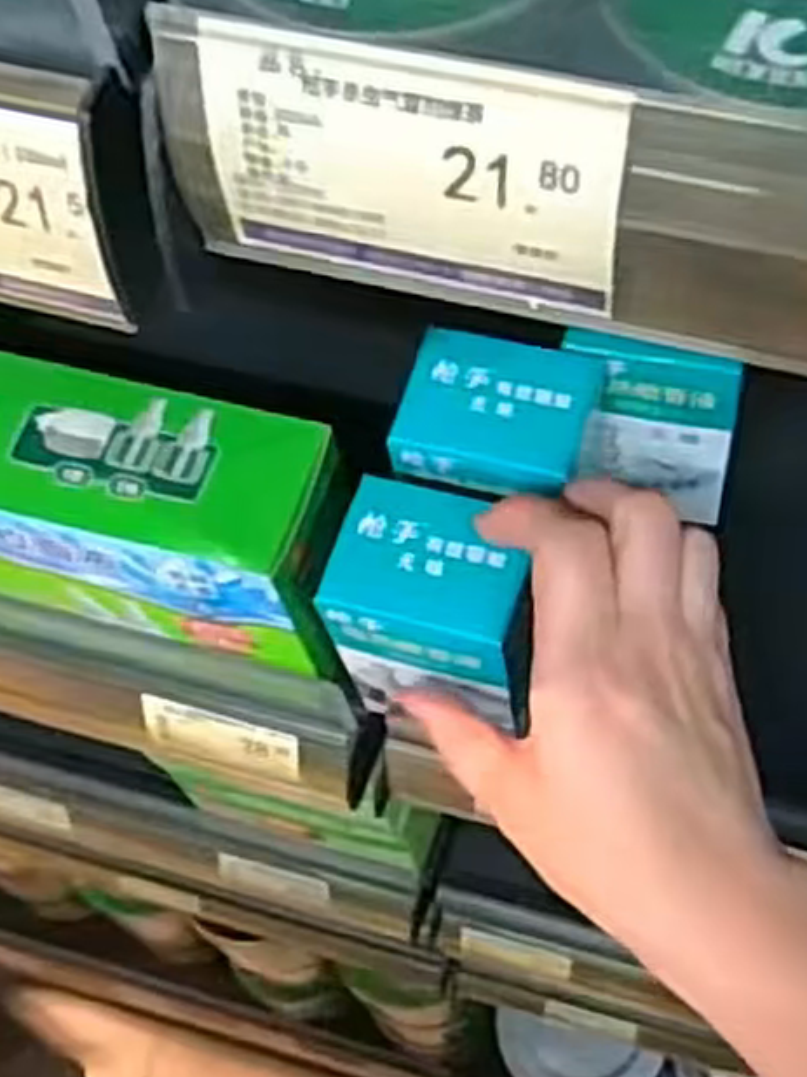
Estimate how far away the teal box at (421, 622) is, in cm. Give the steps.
Edge pixels: (384, 477), (384, 703)
Physical size ≈ 7.4 cm
Size in pixels = 703 - 477 = 226 px
Focal length ≈ 1270 px
Distance from the camera = focal length · physical size / size in pixels = 1270 · 7.4 / 226 = 41.6 cm
